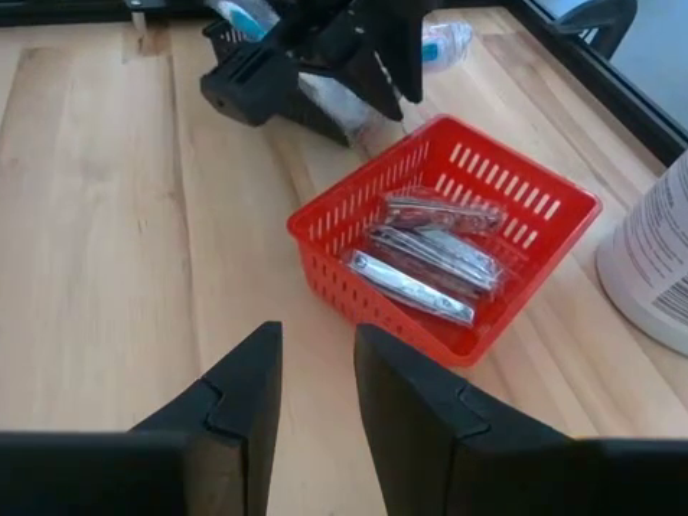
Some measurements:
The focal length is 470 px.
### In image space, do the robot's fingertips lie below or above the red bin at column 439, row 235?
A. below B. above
A. below

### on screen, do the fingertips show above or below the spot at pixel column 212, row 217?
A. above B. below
B. below

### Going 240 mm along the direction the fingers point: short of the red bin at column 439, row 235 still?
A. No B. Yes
A. No

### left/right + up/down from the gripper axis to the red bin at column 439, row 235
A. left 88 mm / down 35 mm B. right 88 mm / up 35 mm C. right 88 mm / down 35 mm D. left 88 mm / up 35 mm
C. right 88 mm / down 35 mm

